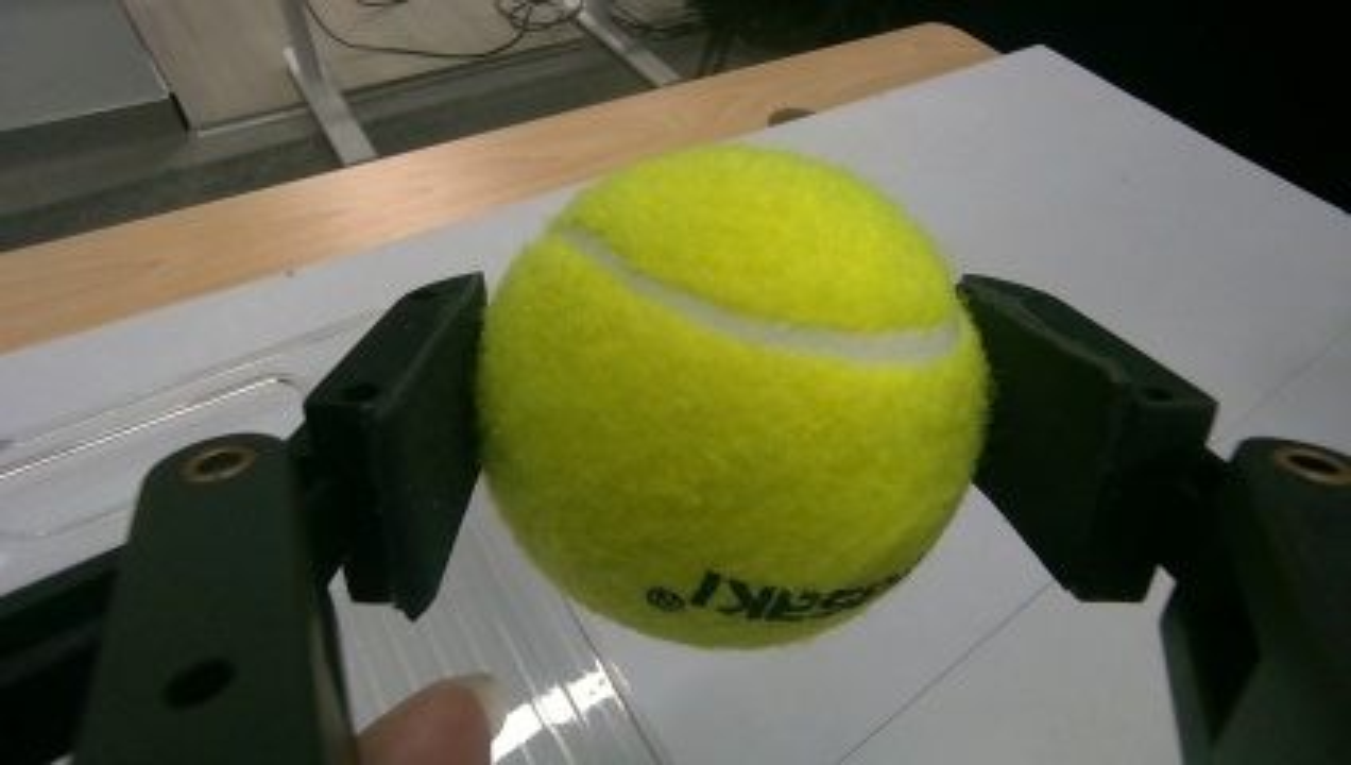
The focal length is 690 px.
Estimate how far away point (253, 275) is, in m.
0.349
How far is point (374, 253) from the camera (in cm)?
33.9
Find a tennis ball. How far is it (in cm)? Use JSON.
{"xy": [734, 361], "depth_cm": 7.7}
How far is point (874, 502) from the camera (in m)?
0.080
